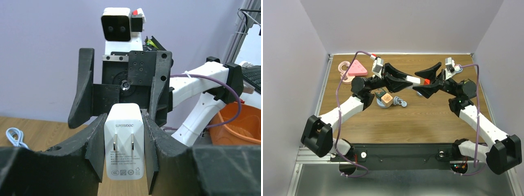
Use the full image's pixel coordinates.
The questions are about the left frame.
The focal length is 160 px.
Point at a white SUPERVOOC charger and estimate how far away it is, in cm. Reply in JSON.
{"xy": [125, 139], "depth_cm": 12.4}
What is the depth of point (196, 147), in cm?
3.3
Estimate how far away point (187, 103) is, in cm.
81.7
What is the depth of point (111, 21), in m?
0.229
